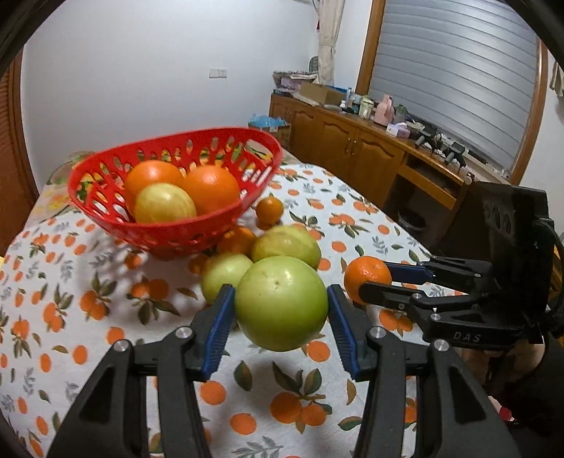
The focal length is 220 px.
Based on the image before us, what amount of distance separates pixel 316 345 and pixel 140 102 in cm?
214.8

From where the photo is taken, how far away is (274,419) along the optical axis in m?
0.12

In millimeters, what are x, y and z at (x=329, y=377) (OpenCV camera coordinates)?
(39, 125, 153)

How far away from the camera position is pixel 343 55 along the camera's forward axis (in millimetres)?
1568

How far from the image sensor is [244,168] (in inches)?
11.59

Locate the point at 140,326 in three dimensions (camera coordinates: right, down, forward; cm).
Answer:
(-13.0, 8.9, 15.9)

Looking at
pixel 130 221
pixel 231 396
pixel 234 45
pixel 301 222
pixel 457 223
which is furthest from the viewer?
pixel 234 45

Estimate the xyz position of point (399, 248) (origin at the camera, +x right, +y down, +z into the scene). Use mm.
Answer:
(175, 29, 298)

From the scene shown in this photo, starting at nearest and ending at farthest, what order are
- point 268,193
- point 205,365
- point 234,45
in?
point 205,365, point 268,193, point 234,45

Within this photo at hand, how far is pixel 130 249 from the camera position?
22.6 centimetres

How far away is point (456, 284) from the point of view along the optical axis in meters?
0.16

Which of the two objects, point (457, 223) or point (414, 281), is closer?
point (414, 281)

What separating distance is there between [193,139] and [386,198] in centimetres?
126.8

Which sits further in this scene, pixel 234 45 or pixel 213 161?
pixel 234 45

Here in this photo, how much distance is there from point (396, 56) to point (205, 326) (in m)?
2.09

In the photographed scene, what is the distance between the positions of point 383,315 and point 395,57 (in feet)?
6.57

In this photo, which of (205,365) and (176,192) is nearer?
(205,365)

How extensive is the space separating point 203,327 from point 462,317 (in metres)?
0.15

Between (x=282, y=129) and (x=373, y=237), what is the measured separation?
1758mm

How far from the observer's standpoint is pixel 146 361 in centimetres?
6.0

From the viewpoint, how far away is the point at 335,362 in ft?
0.54

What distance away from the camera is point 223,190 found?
23.1cm

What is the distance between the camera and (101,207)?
274mm
